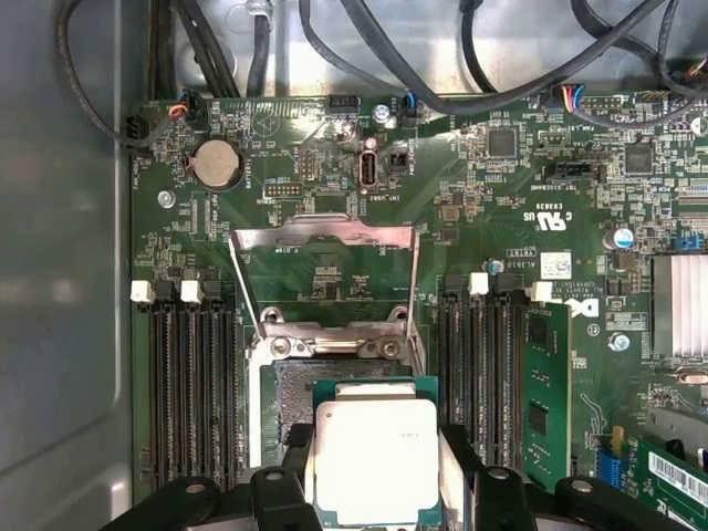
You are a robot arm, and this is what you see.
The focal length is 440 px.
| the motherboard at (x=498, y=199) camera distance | 188 millimeters |
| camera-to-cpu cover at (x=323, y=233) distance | 189 millimeters |
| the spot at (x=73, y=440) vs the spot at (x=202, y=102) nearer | the spot at (x=73, y=440) |
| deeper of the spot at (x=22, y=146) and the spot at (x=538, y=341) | the spot at (x=538, y=341) |
